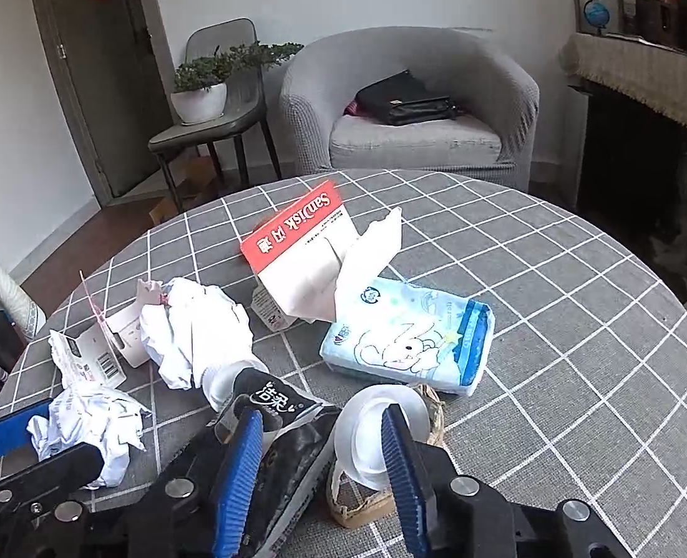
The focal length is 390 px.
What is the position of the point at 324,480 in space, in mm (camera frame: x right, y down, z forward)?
(-6, 75, 130)

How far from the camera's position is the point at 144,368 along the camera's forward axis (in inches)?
7.94

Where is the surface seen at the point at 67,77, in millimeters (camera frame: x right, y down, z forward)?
(-1621, -1282, 1634)

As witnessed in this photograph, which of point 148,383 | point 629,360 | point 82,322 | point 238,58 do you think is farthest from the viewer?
point 238,58

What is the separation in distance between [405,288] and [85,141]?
249.3 centimetres

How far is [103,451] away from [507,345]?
7.80 inches

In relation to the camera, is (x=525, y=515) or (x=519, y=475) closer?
(x=525, y=515)

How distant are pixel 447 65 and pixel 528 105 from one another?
1.440 feet

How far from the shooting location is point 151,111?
2369 millimetres

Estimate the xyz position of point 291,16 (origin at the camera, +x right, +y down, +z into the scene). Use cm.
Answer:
(-19.2, -109.4, 130.6)

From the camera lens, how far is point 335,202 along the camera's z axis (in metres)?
0.225

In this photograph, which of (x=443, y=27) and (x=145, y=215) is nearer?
(x=443, y=27)

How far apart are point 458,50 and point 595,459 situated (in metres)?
1.339

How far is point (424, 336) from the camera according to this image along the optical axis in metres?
0.176

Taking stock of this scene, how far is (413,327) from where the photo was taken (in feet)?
0.600

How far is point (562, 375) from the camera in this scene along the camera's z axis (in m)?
0.163

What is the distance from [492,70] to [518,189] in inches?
14.34

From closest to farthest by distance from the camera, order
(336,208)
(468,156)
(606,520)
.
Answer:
(606,520) < (336,208) < (468,156)

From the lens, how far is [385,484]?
0.397ft

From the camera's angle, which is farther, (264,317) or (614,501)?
(264,317)

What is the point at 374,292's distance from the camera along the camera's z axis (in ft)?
0.672

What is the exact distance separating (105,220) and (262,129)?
3.643ft

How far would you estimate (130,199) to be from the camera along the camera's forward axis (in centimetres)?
209.6
